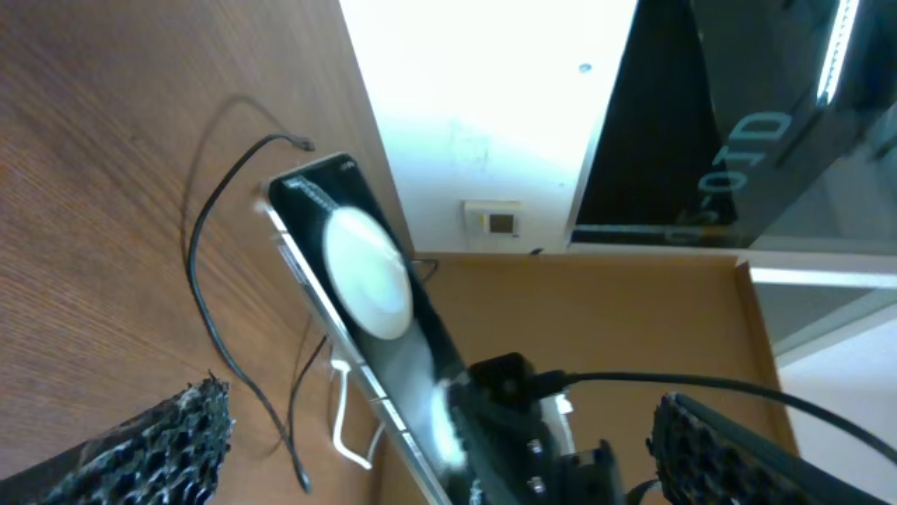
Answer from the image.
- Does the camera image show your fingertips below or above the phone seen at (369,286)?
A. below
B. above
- A
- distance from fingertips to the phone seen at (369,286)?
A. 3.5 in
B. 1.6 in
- A
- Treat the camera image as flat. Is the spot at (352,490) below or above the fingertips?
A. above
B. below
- B
